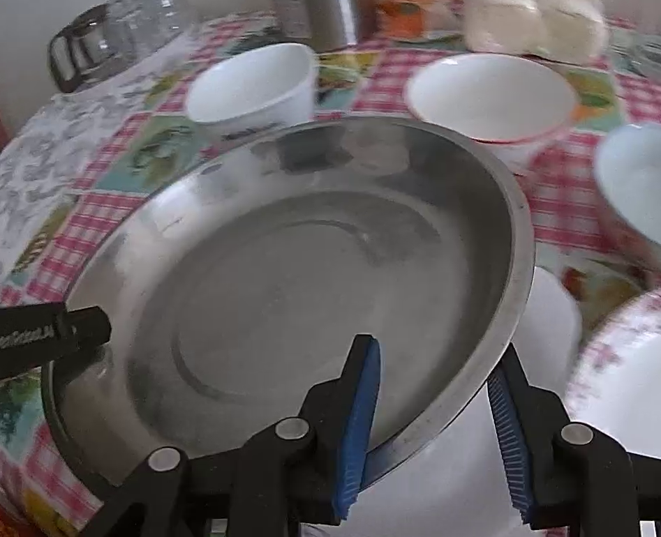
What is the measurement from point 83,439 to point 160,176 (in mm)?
272

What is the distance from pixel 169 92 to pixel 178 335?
0.38 m

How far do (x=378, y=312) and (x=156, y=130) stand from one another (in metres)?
0.36

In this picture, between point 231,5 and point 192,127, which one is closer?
point 192,127

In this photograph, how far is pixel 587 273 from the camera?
21.9cm

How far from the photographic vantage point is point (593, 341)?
166mm

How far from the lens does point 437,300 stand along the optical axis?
0.564ft

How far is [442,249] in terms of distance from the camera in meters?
0.19

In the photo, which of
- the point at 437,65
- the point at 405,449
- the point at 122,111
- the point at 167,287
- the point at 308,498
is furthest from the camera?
the point at 122,111

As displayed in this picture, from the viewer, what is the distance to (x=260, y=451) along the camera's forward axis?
0.253ft

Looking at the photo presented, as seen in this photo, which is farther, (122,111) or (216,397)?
(122,111)

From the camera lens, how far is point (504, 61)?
0.27 metres

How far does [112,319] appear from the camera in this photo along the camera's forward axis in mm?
217

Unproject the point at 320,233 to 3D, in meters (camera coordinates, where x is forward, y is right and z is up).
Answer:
(0.224, -0.006, 0.018)

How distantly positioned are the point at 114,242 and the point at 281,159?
4.48 inches

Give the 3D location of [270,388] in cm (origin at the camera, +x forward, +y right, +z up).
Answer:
(17.7, -2.7, -5.1)

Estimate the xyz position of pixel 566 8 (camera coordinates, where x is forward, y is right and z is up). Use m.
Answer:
(0.302, 0.210, 0.247)

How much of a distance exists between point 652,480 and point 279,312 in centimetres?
16.7

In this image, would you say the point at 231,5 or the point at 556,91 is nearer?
the point at 556,91

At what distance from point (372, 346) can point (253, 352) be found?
89 millimetres

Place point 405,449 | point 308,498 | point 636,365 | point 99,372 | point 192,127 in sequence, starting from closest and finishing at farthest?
point 308,498 → point 405,449 → point 636,365 → point 99,372 → point 192,127

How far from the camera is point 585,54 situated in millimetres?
328

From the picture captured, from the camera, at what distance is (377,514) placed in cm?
16.9
